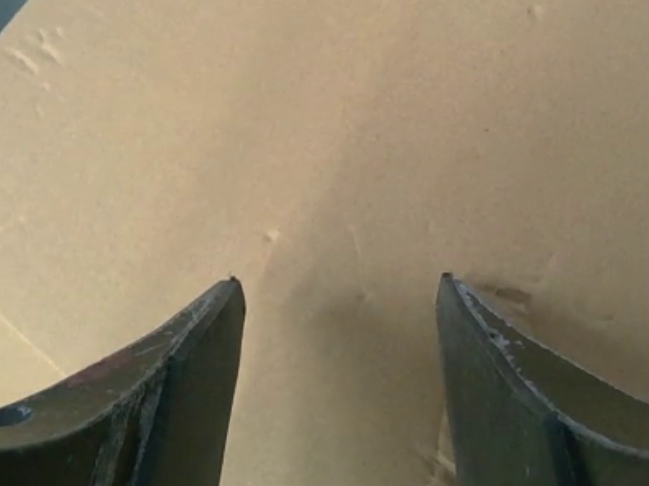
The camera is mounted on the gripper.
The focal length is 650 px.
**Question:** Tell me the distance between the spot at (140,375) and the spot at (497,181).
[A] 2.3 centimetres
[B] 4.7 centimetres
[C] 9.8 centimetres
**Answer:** [C]

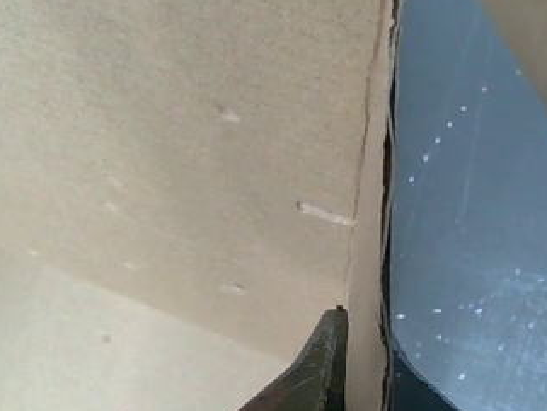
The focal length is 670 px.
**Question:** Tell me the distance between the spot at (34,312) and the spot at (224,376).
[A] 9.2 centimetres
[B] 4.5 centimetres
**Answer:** [A]

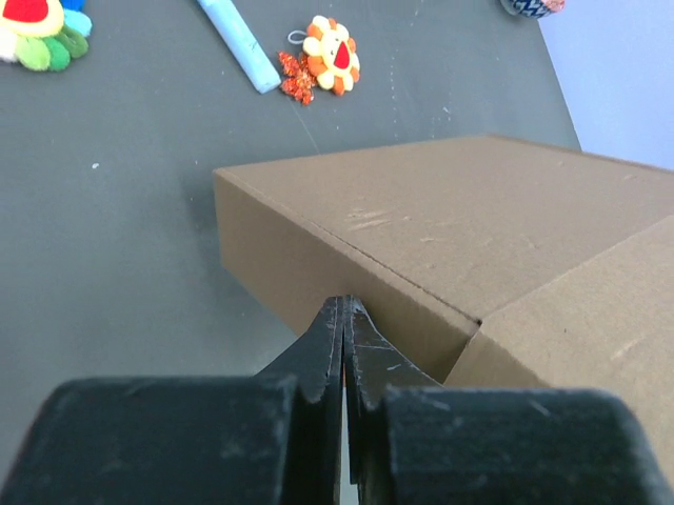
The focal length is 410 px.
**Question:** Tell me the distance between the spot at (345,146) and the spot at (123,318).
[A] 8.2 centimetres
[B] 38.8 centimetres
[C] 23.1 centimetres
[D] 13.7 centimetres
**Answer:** [C]

